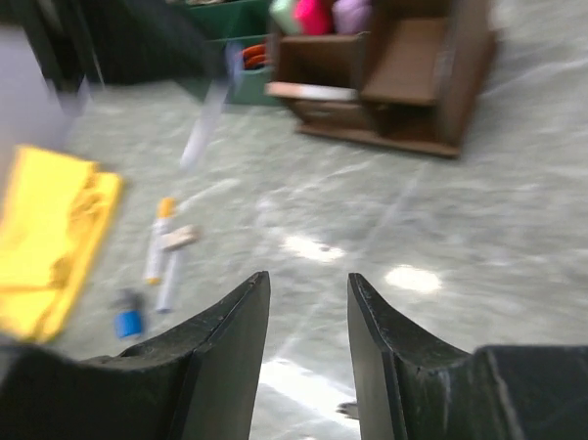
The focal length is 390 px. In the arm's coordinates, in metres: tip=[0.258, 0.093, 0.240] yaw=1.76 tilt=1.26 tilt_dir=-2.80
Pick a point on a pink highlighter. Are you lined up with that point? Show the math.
Pink highlighter: at (314, 19)
Where the gripper would land if lowered straight down: (432, 333)
Offset right in the image: about -0.061 m
Offset up in the image: about 0.289 m
Image right, in the arm's axes = (cos(yaw), sin(yaw)) = (cos(1.76), sin(1.76)) = (-0.188, 0.982)
Image up, in the arm's axes = (-sin(yaw), cos(yaw)) = (-0.982, -0.188)
Move = offset right * image right + offset up * image up = -0.061 * (-0.188, 0.982) + 0.289 * (-0.982, -0.188) = (-0.272, -0.114) m
Target = tip + move = (0.258, 0.093) + (-0.272, -0.114) = (-0.014, -0.021) m
Distance to move = sqrt((-0.272)^2 + (-0.114)^2) = 0.295 m
Lined up (within 0.02 m)? 0.295 >= 0.02, so no
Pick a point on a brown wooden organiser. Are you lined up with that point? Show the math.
Brown wooden organiser: at (416, 70)
Where the gripper would land if lowered straight down: (432, 333)
Offset right in the image: about 0.027 m, ignoring height (the point only appears left of the landing spot because of the viewpoint)
Offset up in the image: about 0.208 m
Image right, in the arm's axes = (cos(yaw), sin(yaw)) = (cos(1.76), sin(1.76)) = (-0.188, 0.982)
Image up, in the arm's axes = (-sin(yaw), cos(yaw)) = (-0.982, -0.188)
Move = offset right * image right + offset up * image up = 0.027 * (-0.188, 0.982) + 0.208 * (-0.982, -0.188) = (-0.209, -0.013) m
Target = tip + move = (0.258, 0.093) + (-0.209, -0.013) = (0.049, 0.080) m
Distance to move = sqrt((-0.209)^2 + (-0.013)^2) = 0.209 m
Lined up (within 0.02 m)? 0.209 >= 0.02, so no
